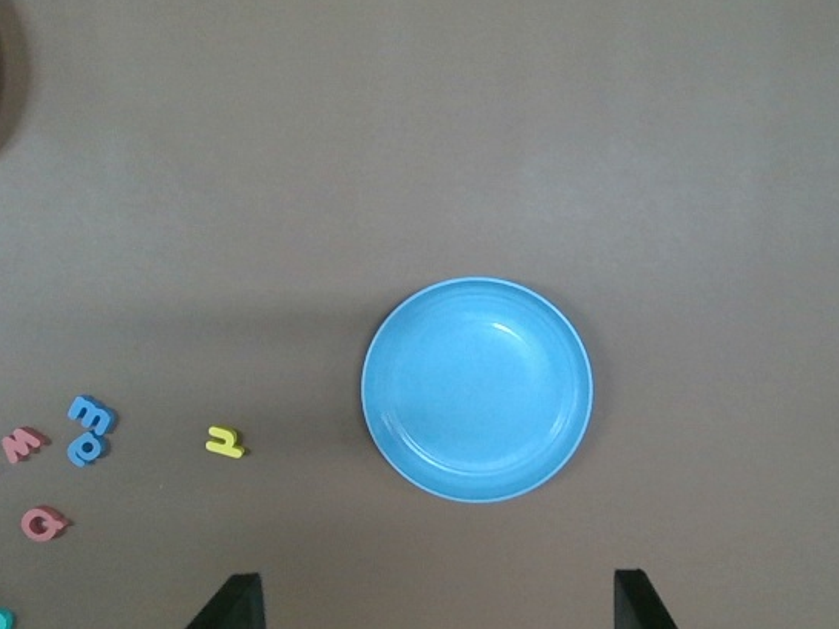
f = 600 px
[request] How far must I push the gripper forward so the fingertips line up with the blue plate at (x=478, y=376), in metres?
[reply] About 0.366 metres.
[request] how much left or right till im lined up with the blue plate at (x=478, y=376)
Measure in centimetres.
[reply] 1.4 centimetres to the right.
